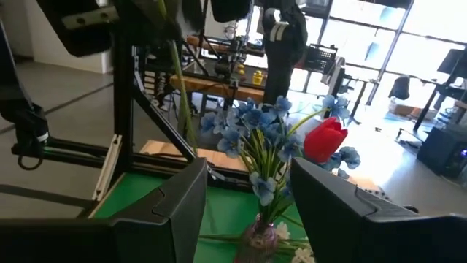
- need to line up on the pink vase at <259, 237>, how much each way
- right: 3.1 cm and down: 22.8 cm
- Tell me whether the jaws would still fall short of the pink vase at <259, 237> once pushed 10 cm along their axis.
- yep
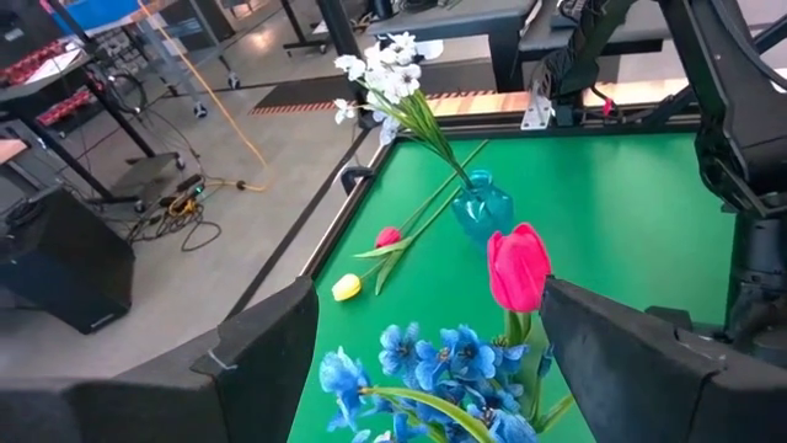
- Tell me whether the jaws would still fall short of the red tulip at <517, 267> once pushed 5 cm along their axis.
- yep
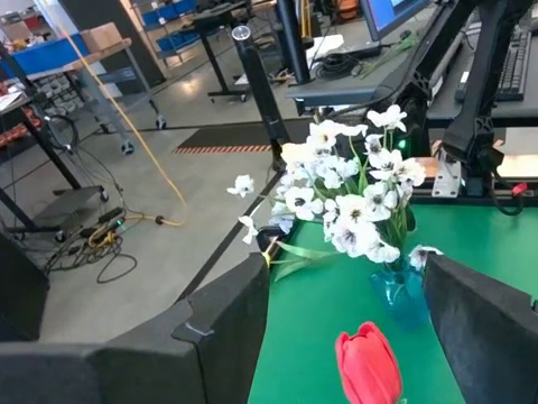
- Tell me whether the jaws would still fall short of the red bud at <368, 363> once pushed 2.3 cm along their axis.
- yep
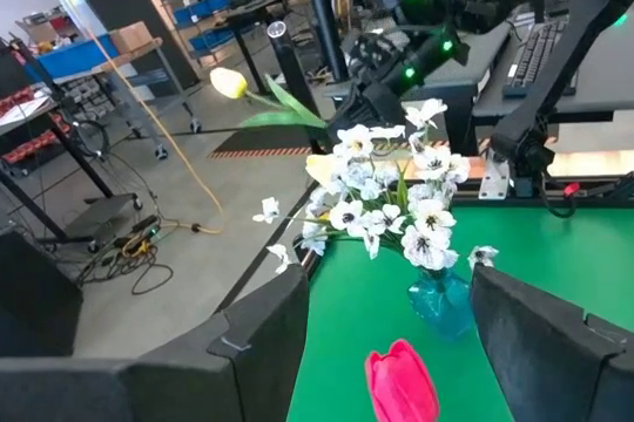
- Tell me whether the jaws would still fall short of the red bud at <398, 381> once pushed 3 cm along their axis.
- yep
